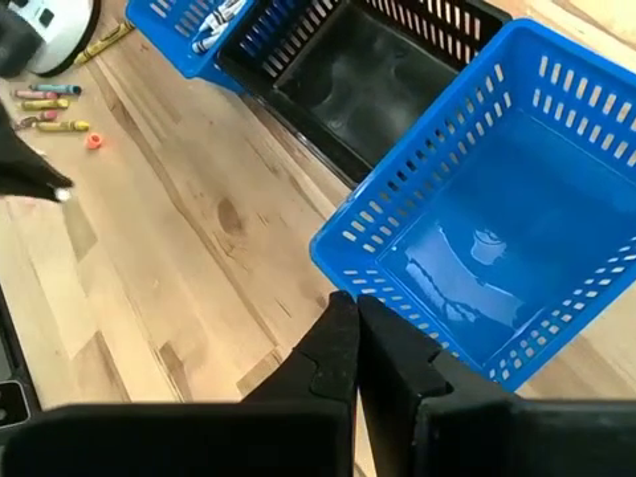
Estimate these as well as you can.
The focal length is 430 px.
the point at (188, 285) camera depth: 33 cm
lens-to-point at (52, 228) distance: 42 cm
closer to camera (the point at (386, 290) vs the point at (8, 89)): The point at (386, 290)
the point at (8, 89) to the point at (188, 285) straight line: 39 cm
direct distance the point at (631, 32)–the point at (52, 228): 48 cm
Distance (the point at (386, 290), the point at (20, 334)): 37 cm
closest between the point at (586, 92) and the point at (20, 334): The point at (586, 92)
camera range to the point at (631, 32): 23 cm
